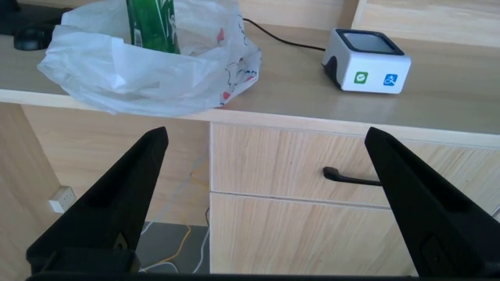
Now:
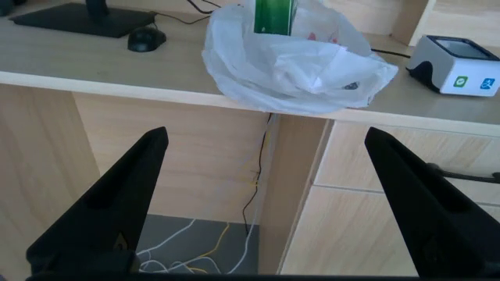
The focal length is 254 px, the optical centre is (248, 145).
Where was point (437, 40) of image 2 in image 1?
[345, 34]
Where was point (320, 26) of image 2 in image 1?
[224, 20]
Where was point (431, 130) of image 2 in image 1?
[317, 131]
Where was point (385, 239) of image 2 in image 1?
[307, 247]
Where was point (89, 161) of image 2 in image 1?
[42, 165]
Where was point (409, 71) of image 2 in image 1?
[324, 67]
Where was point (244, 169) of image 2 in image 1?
[200, 171]
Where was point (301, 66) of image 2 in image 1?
[78, 62]
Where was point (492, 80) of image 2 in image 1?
[395, 76]
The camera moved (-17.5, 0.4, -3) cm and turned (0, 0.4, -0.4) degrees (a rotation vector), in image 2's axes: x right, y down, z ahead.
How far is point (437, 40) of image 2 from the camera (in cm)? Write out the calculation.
In image 1: (345, 34)
Lens distortion: small
Corrected for the turn = (345, 34) rotated by (0, -0.4, 0.4) degrees = (344, 35)
Shift in x = 344 − 437 = -93 px
Pixels from centre = 344 − 248 = 96 px
Depth = (focal length × move right − pixels from centre × move ahead) / shift = (254 × (-17.5) − 96 × (-3)) / (-93) = (-4445 − (-288)) / (-93) = -4157 / (-93) = 44.7 cm
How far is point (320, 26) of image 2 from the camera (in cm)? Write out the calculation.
In image 1: (224, 20)
Lens distortion: small
Corrected for the turn = (224, 20) rotated by (0, -0.4, 0.4) degrees = (223, 20)
Shift in x = 223 − 320 = -97 px
Pixels from centre = 223 − 248 = -25 px
Depth = (focal length × move right − pixels from centre × move ahead) / shift = (254 × (-17.5) − (-25) × (-3)) / (-97) = (-4445 − 75) / (-97) = -4520 / (-97) = 46.6 cm
